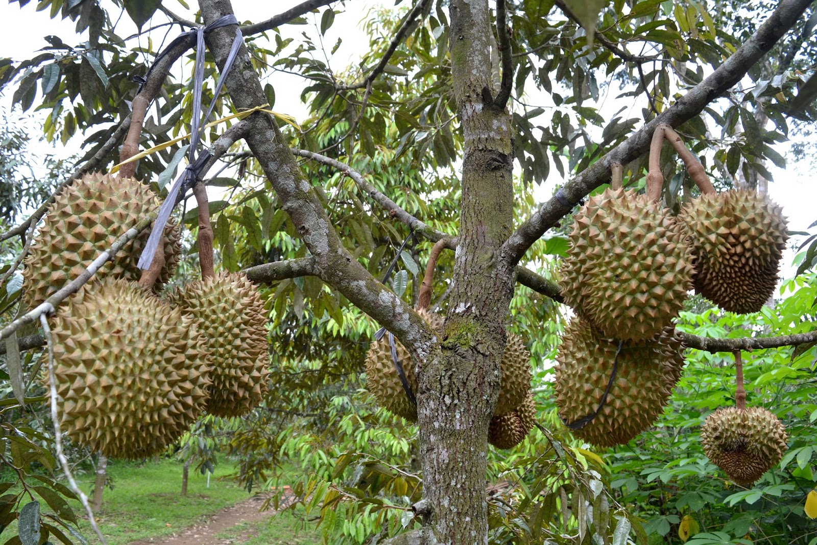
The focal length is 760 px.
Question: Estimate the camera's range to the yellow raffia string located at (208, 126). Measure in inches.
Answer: 55.8 in

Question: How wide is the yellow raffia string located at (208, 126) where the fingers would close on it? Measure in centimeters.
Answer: 0.7 cm

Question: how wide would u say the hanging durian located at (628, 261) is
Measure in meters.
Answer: 0.229 m

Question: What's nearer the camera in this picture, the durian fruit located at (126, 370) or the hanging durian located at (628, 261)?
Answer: the durian fruit

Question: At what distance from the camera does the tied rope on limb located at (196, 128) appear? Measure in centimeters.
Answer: 125.4 cm

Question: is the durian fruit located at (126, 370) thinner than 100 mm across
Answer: no

